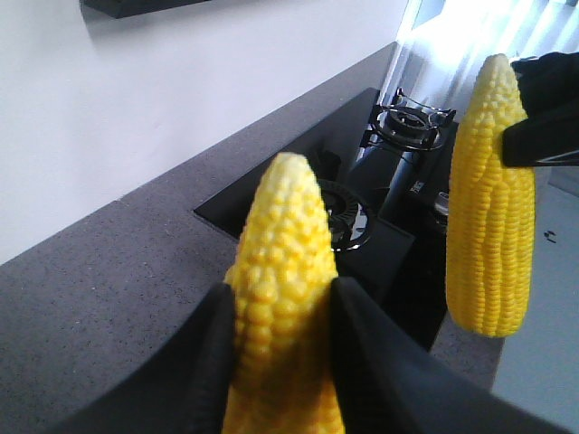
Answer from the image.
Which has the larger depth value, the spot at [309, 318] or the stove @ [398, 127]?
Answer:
the stove @ [398, 127]
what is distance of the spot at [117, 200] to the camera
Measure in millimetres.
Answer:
654mm
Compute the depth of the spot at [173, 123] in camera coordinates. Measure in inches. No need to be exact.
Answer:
27in
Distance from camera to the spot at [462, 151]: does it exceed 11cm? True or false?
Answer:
true
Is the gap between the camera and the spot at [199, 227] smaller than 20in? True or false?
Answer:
false
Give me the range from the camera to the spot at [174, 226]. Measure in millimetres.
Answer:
634mm
